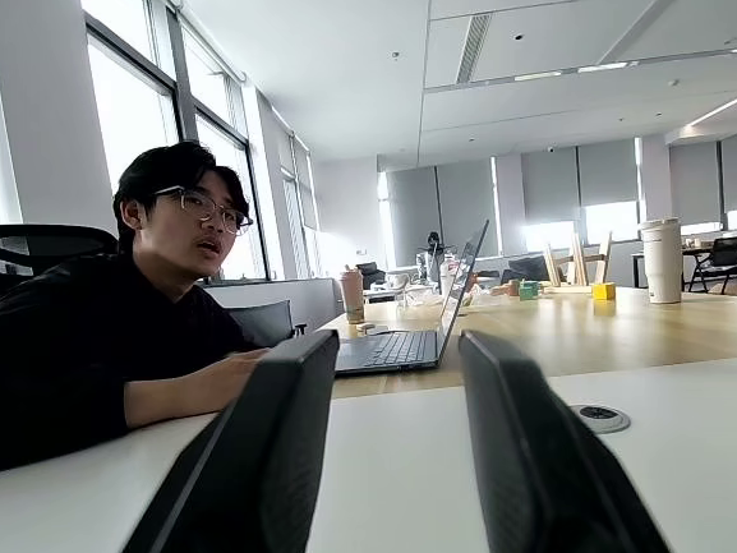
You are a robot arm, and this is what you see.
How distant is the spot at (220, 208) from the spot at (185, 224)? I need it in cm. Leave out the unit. 6.7
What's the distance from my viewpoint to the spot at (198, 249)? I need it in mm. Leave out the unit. 714
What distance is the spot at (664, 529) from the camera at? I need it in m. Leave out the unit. 0.174
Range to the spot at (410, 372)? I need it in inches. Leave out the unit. 21.4
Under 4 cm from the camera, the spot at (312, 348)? nope
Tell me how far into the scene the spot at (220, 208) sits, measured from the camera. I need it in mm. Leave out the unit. 735
